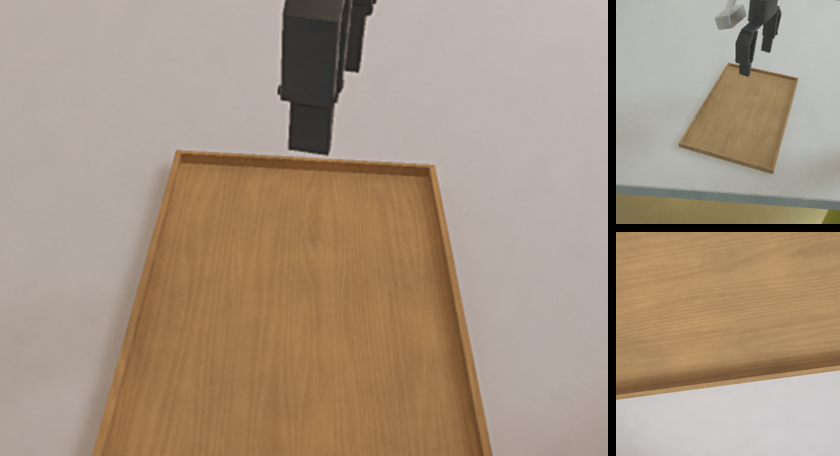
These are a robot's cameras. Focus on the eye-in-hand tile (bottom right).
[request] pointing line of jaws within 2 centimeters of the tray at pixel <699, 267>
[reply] Yes
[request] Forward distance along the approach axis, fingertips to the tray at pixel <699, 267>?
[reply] About 0.120 meters
